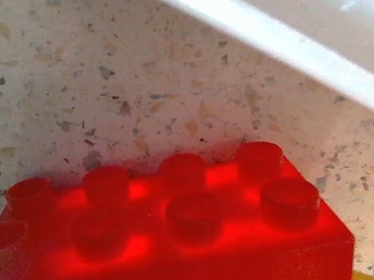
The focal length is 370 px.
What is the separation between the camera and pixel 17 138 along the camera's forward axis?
7.7 centimetres

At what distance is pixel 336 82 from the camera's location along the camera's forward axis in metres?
0.082

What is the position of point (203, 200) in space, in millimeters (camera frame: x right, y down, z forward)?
(3, 10, 61)

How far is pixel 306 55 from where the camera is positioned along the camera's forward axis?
79 mm

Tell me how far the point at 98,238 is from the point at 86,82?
1.34 inches

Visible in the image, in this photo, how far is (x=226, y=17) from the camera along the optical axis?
7.3 centimetres

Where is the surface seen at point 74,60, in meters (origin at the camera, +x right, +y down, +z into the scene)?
(-0.023, -0.016, 0.072)

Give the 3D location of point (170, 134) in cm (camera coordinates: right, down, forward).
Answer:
(-0.4, -0.1, 8.1)

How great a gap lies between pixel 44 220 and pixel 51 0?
4.1cm

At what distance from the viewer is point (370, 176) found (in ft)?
0.304

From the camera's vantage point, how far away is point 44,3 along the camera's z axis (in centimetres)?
6.7

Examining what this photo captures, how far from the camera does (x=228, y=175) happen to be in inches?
2.87

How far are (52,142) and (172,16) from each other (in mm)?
37

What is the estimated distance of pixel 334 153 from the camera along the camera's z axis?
0.089m

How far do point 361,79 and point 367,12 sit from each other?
0.045 feet

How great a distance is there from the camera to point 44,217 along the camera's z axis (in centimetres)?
6.6

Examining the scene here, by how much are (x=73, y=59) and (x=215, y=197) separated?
3.9cm

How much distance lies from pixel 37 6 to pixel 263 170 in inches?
2.07
